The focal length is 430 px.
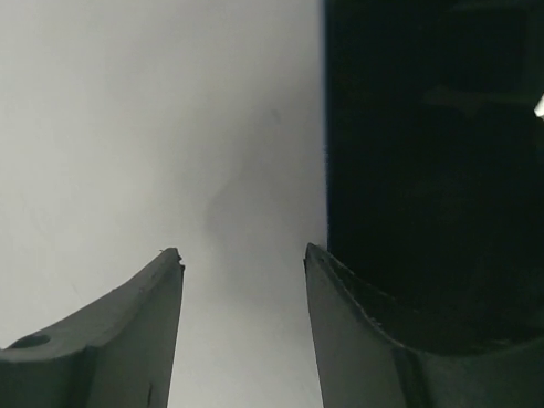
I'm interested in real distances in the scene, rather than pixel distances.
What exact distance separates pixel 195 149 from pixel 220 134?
1.3 cm

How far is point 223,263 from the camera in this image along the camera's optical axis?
6.98 inches

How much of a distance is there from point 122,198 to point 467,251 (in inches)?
5.48

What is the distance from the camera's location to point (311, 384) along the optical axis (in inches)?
6.94

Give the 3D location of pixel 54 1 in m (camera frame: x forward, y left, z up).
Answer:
(0.175, 0.092, 0.085)

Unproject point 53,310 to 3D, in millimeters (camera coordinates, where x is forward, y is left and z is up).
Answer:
(232, 121, -59)

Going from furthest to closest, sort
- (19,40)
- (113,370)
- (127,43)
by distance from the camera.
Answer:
(19,40)
(127,43)
(113,370)

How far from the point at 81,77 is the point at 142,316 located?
13.2 centimetres

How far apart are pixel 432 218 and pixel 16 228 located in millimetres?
210

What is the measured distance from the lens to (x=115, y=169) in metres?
0.187

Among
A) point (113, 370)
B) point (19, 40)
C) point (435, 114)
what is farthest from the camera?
point (19, 40)

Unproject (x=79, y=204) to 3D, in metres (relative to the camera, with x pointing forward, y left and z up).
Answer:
(0.202, 0.093, 0.000)

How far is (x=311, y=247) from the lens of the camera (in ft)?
0.481

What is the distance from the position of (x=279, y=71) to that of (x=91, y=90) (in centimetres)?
8.7

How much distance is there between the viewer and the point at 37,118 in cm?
19.8

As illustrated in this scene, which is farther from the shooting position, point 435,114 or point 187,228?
point 187,228

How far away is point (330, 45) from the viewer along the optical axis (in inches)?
5.21

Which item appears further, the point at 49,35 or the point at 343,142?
the point at 49,35

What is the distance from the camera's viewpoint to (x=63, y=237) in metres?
0.212

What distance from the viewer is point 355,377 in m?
0.082

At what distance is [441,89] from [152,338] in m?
0.099

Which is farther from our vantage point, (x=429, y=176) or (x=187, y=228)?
(x=187, y=228)

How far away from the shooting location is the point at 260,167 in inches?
6.27
